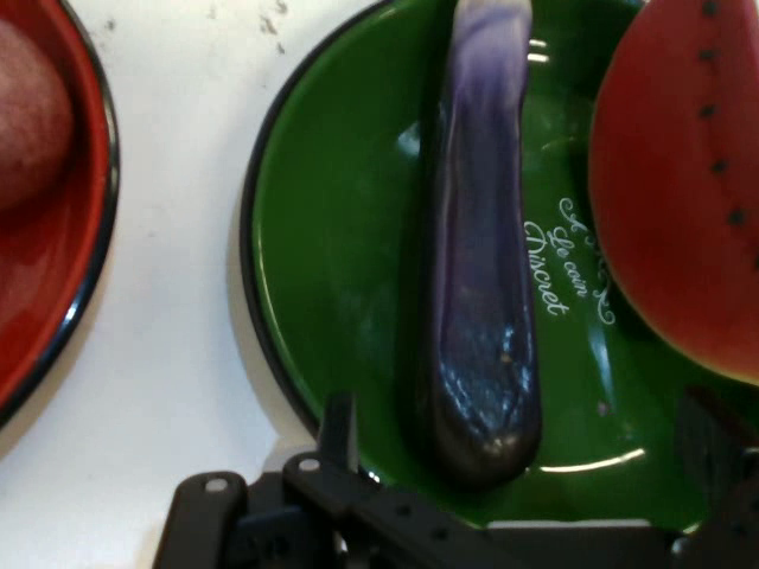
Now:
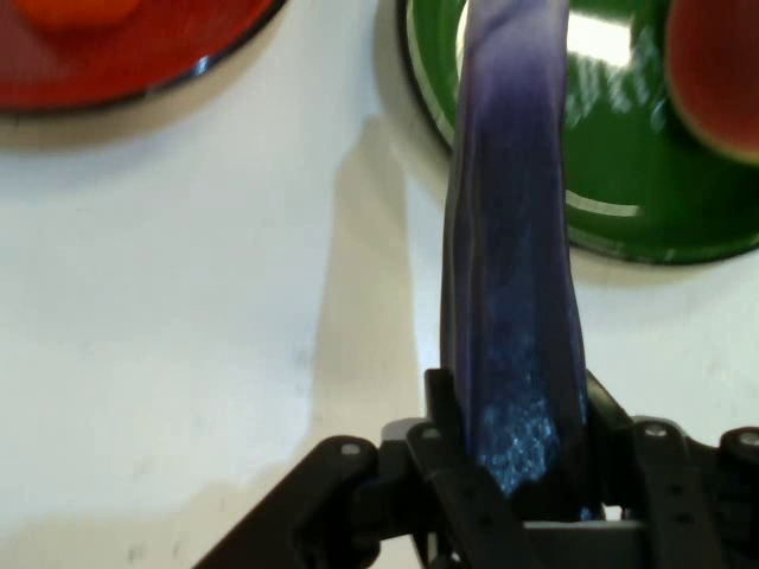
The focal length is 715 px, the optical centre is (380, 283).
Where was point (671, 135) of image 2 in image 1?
[627, 329]
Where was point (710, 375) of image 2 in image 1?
out of view
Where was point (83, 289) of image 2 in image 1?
out of view
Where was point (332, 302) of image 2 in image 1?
out of view
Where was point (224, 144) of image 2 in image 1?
[48, 504]
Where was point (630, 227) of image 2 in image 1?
[607, 472]
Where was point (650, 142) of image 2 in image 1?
[603, 345]
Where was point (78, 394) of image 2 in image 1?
out of view
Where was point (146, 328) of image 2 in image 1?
out of view
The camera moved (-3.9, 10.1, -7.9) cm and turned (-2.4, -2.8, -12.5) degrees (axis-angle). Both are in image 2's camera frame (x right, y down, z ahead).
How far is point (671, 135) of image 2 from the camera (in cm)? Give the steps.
Match in image 1: (627, 329)
Lens distortion: small
Without the rotation = (627, 329) rotated by (2.4, 2.8, 12.5) degrees = (653, 357)
Parallax in y = 357 − 135 = 222 px
Pixels from centre = 357 − 283 = 74 px
Depth = (focal length × move down − pixels from centre × move ahead) / parallax = (715 × 10.1 − 74 × (-7.9)) / 222 = (7221.5 − (-584.6)) / 222 = 7806.1 / 222 = 35.2 cm
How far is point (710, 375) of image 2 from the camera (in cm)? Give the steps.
Match in image 1: out of view, so can't triangulate
Estimated depth ≈ 33.2 cm
